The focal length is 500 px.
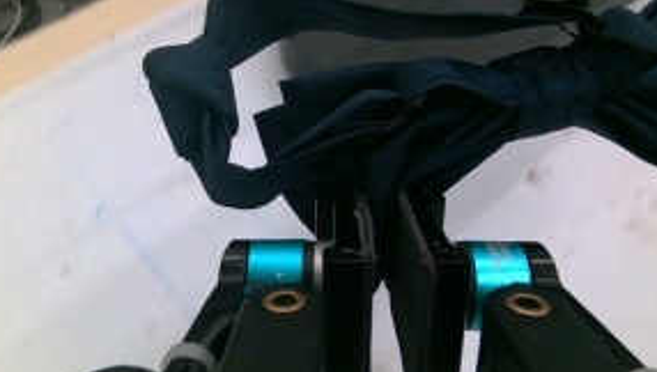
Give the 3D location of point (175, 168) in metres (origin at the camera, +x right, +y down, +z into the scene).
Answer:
(-0.081, -0.009, 0.264)

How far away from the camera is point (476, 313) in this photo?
80 millimetres

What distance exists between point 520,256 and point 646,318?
6.79 inches

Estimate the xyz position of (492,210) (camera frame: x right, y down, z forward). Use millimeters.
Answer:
(81, 12, 245)

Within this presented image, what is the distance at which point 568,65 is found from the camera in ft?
0.31

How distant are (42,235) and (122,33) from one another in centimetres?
15.1

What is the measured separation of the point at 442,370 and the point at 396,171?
0.04 m

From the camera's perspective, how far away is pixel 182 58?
0.10 meters

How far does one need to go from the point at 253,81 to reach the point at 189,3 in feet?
0.30

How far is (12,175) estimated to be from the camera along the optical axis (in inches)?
10.47

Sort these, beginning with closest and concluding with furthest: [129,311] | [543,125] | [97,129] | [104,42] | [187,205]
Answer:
[543,125] < [129,311] < [187,205] < [97,129] < [104,42]

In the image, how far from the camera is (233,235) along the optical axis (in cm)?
24.1

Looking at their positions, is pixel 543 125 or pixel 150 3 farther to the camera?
pixel 150 3

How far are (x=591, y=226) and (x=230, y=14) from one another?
207mm

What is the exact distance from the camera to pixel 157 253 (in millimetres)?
237

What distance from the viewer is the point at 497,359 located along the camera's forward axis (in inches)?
2.67

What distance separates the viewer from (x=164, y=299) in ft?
0.73

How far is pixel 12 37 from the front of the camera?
132.8 centimetres

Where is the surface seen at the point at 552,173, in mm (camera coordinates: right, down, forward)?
(115, -6, 256)

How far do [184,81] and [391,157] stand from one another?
0.134 ft

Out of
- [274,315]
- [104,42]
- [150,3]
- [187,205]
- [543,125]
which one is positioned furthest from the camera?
[150,3]

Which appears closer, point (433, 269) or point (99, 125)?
point (433, 269)

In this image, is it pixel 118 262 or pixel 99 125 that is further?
pixel 99 125
